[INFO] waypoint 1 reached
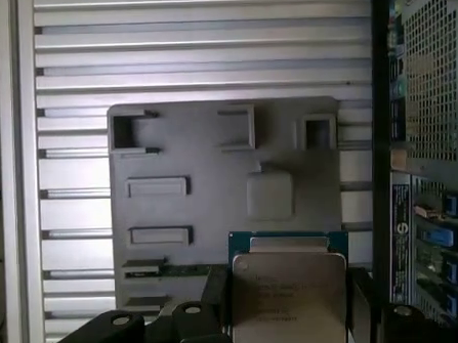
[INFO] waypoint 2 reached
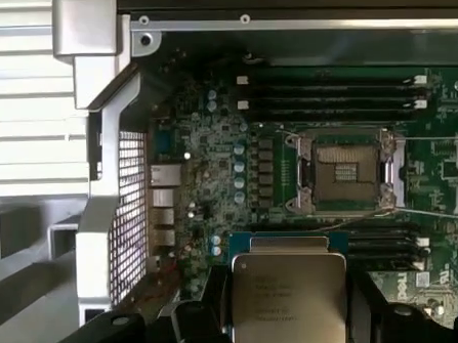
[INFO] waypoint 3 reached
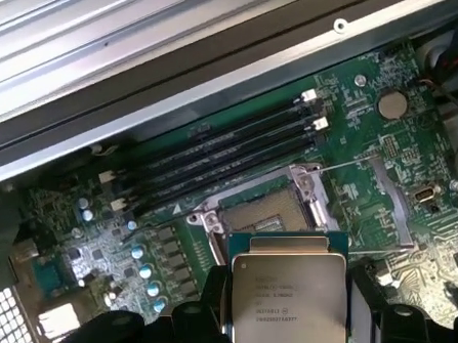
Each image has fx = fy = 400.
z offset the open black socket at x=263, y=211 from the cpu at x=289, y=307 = 0.149 meters
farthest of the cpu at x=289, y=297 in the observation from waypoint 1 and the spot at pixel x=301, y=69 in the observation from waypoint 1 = The spot at pixel x=301, y=69 in the observation from waypoint 1
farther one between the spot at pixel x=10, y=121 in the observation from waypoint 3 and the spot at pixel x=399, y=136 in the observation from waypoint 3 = The spot at pixel x=399, y=136 in the observation from waypoint 3
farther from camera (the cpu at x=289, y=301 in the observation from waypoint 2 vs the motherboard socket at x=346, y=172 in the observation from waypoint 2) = The motherboard socket
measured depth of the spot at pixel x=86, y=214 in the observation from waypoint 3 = 0.293 meters
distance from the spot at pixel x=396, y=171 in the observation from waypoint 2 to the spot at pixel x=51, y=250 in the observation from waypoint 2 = 0.294 meters
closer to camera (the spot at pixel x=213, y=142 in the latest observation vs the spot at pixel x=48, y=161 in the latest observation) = The spot at pixel x=48, y=161 in the latest observation
